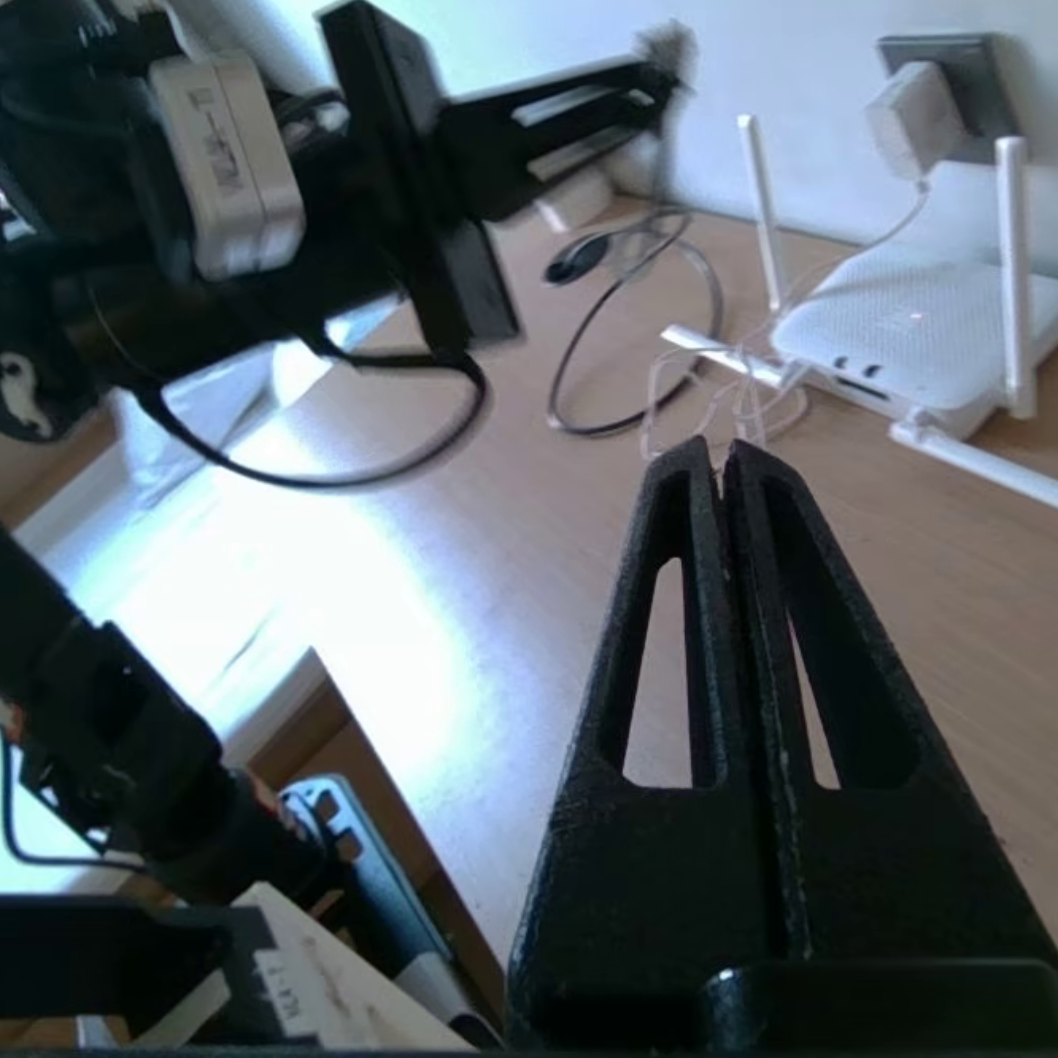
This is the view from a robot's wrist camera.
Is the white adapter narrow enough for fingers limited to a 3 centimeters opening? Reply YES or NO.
NO
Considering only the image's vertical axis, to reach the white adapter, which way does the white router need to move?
up
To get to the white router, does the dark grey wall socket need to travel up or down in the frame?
down
